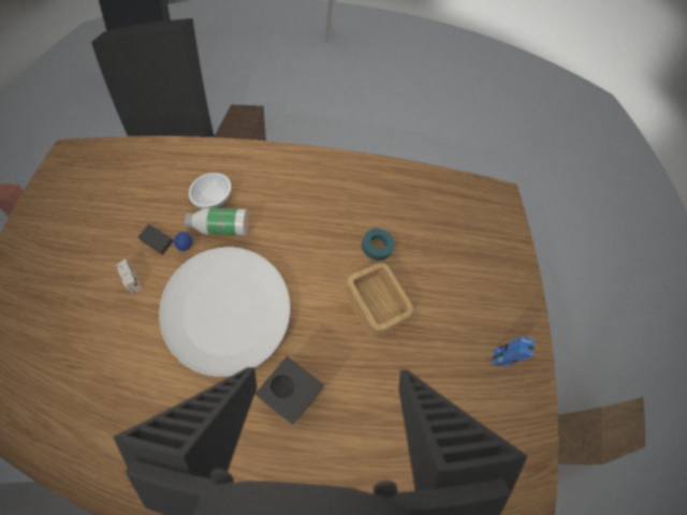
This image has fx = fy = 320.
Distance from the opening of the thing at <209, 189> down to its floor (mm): 25
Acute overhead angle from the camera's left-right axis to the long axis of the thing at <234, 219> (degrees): 0
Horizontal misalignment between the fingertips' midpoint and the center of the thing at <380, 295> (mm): 210
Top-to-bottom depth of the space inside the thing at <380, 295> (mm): 32
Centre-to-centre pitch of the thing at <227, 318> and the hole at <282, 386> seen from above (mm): 167
